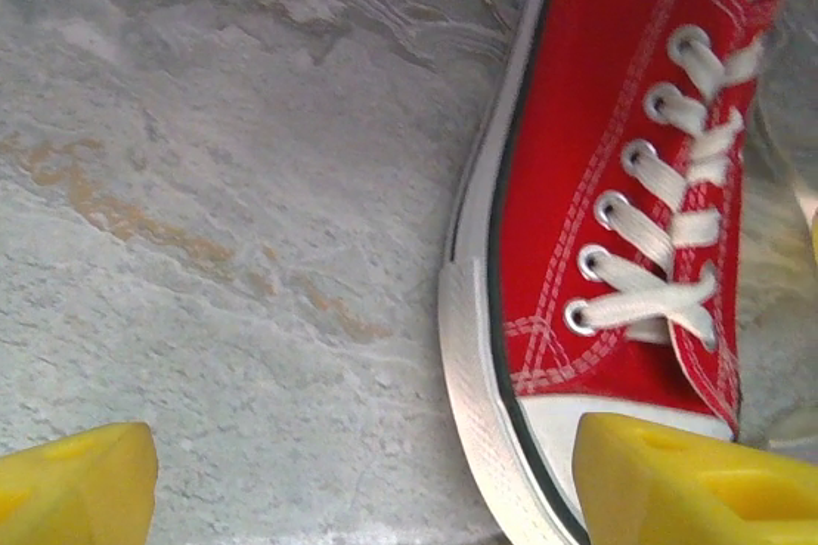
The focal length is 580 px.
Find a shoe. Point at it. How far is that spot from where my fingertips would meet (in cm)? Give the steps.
Where the fingertips would meet: at (360, 449), depth ≈ 9.3 cm
Shoe: at (586, 300), depth ≈ 15.6 cm
Forward = object depth - fingertip depth = 15.6 - 9.3 = 6.3 cm
Right of the fingertips ≈ 6.2 cm
Down from the fingertips ≈ -1.6 cm
Straight-line distance = sqrt(forward^2 + right^2 + down^2) = sqrt(6.3^2 + 6.2^2 + (-1.6)^2) = 9.0 cm
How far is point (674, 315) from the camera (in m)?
0.155
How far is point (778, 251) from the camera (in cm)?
22.2
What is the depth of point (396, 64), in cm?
19.2
